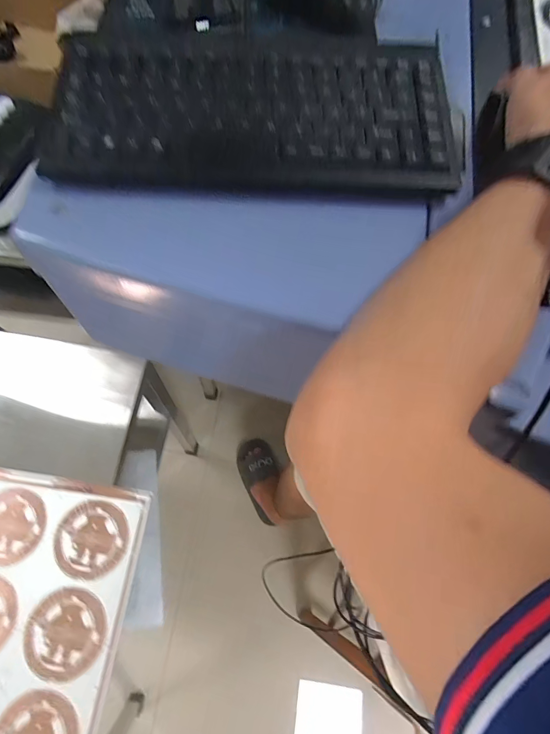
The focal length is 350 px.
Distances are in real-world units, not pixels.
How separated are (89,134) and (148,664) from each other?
1111 millimetres

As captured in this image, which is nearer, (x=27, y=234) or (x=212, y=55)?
(x=27, y=234)

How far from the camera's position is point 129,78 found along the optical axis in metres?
0.27

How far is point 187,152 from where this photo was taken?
25.2 centimetres

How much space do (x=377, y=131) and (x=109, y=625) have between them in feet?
1.77

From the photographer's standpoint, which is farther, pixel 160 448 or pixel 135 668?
pixel 135 668

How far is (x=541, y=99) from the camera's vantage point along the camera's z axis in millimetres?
263

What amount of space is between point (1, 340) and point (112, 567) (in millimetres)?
367

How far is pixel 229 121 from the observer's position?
0.26 meters

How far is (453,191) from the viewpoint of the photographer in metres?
0.27

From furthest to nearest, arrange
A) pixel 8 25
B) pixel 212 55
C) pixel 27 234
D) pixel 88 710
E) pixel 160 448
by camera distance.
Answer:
pixel 8 25, pixel 160 448, pixel 88 710, pixel 212 55, pixel 27 234

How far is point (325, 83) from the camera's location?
0.28 m

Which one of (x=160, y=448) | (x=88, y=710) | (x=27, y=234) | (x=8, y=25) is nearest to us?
(x=27, y=234)

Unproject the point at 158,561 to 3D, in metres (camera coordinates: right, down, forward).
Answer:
(-0.209, 0.346, 0.572)

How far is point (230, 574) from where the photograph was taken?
93.2 centimetres

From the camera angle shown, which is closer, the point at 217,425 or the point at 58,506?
the point at 58,506

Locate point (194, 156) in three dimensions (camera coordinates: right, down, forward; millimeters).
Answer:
(-58, -145, 252)

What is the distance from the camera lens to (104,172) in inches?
9.73

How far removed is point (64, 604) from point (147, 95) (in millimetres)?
509

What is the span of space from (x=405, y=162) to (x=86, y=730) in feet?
1.98

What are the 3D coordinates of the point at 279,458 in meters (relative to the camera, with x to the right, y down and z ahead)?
(0.006, 0.295, 1.076)

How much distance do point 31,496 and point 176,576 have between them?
63.3 cm

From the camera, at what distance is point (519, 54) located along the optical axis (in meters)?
0.54
